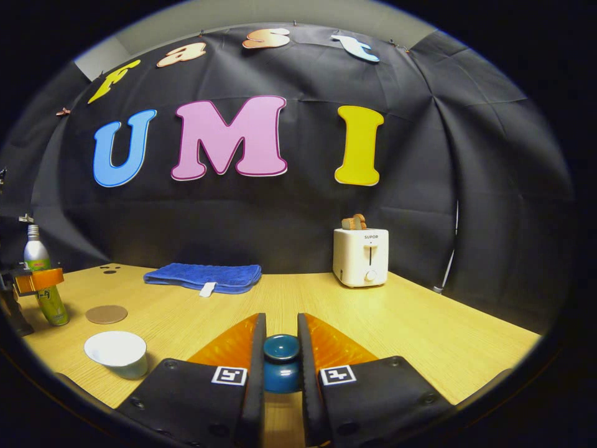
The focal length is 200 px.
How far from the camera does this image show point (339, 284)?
22.37 inches

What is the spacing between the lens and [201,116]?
525 mm

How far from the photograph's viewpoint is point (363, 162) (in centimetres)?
60.9

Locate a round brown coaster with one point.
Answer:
(106, 313)

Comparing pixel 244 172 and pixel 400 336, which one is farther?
pixel 244 172

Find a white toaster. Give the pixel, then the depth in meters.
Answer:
[360, 256], 0.487 meters

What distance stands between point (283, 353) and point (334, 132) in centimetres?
66.2

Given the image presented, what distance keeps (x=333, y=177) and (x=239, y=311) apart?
0.52m

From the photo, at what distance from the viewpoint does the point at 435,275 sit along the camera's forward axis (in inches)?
23.71

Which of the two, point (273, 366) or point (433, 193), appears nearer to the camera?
point (273, 366)

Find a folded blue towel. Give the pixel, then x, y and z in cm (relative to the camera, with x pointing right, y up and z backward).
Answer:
(205,277), at (-28.3, -18.7, -54.4)

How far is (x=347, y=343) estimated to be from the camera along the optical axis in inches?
3.61

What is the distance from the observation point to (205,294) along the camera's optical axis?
450 millimetres

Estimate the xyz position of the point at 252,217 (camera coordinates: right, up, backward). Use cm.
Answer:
(-15.0, 2.5, -64.3)

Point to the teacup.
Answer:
(117, 354)

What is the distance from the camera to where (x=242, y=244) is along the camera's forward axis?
66.2cm

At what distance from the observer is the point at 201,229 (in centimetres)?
62.9

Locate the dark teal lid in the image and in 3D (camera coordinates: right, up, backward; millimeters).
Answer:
(282,364), at (-7, -87, -84)

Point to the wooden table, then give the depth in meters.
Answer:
(428,336), 0.220 meters

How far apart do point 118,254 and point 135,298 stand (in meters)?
0.45

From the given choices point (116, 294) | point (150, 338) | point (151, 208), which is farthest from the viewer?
point (151, 208)

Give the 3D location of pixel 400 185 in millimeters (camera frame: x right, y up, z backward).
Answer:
(348, 150, -607)

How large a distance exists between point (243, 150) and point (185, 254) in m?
0.47
